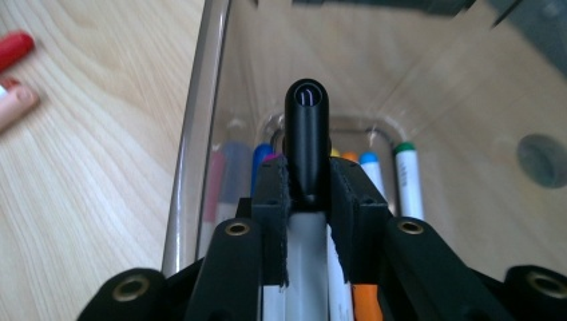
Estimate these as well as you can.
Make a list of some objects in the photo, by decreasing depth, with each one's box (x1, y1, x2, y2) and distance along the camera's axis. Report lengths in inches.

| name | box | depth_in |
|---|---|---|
| clear plastic container | [163, 0, 567, 280] | 10.3 |
| orange marker | [341, 151, 358, 163] | 9.1 |
| blue marker | [250, 143, 274, 195] | 8.6 |
| blue marker | [360, 151, 386, 199] | 8.5 |

